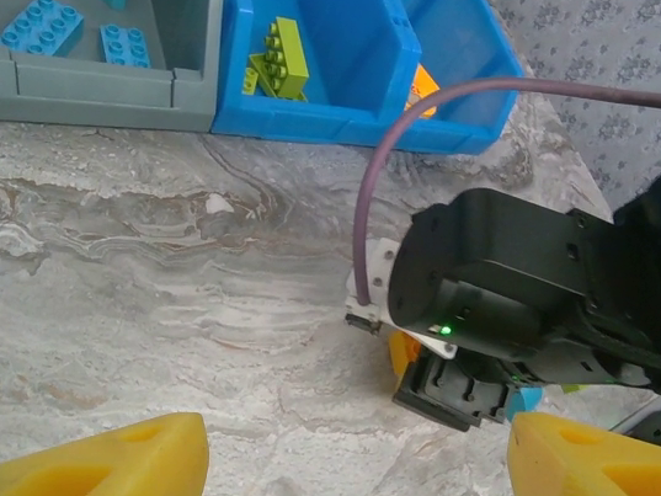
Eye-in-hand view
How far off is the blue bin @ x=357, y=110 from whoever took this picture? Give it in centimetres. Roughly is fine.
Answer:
It's roughly 42 cm from the lens.
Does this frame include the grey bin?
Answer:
Yes.
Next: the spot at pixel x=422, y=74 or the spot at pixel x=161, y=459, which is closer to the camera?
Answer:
I'd say the spot at pixel x=161, y=459.
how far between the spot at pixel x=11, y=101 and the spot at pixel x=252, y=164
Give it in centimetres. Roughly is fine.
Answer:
They're about 17 cm apart.
